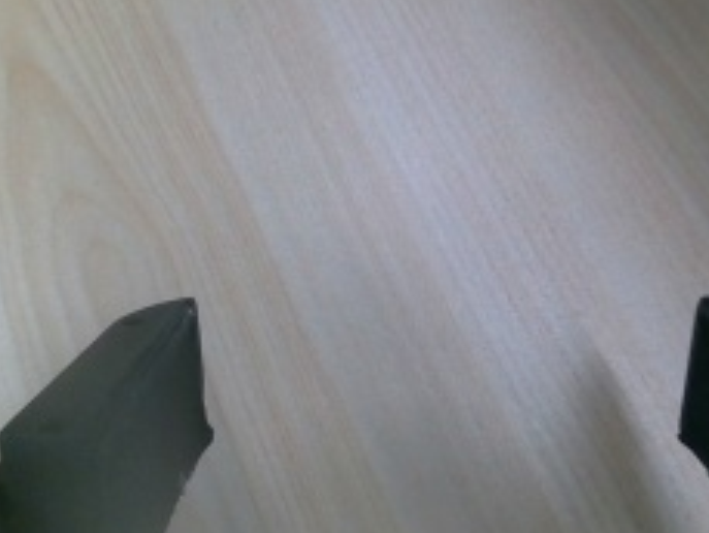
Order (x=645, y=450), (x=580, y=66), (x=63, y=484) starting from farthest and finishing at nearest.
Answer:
(x=580, y=66)
(x=645, y=450)
(x=63, y=484)

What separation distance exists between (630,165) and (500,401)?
56 mm

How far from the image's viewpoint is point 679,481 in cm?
12.1

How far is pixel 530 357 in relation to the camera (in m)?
0.132

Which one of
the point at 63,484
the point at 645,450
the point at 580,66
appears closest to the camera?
the point at 63,484

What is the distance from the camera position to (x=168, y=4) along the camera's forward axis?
16.6 centimetres

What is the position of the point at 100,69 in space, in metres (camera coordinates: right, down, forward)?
(-0.060, -0.046, 0.163)

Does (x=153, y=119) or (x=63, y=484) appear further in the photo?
(x=153, y=119)

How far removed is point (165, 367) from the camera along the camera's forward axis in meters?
0.086

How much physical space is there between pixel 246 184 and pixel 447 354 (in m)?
0.058

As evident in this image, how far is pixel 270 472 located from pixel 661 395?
3.06 inches

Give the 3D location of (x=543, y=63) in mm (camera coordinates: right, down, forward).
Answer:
(42, -44, 148)

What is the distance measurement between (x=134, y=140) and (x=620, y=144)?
0.353 feet

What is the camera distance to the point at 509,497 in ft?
0.411

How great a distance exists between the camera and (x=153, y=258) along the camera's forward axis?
5.86 inches

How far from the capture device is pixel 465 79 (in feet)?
0.491

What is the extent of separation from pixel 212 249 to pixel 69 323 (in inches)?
1.37

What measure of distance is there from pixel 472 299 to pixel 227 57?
0.263ft

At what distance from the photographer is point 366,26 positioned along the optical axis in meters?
0.157

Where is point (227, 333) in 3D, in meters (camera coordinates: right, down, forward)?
(-0.026, 0.014, 0.142)

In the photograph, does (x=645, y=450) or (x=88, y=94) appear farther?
(x=88, y=94)

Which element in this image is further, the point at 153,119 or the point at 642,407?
the point at 153,119

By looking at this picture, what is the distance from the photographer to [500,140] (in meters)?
0.145
